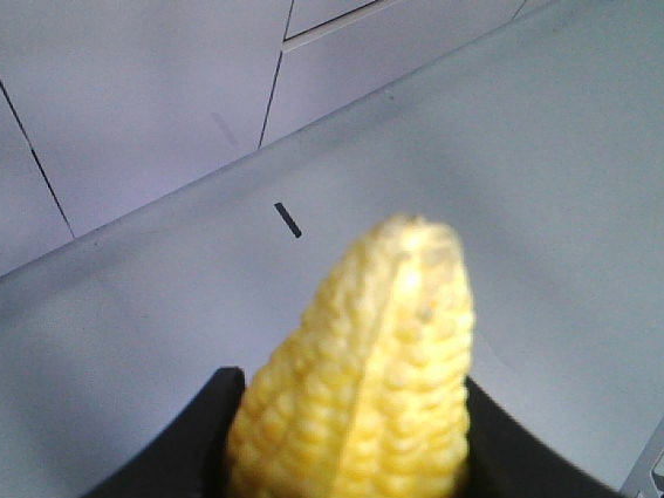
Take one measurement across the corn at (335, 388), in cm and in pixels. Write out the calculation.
Real size ≈ 3.5 cm
Opposite edges: (251, 385), (465, 395)
Size in pixels = √((465 − 251)² + (395 − 385)²) = 214 px
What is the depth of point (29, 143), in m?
0.755
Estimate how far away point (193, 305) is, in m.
1.216
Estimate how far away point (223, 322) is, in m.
1.217
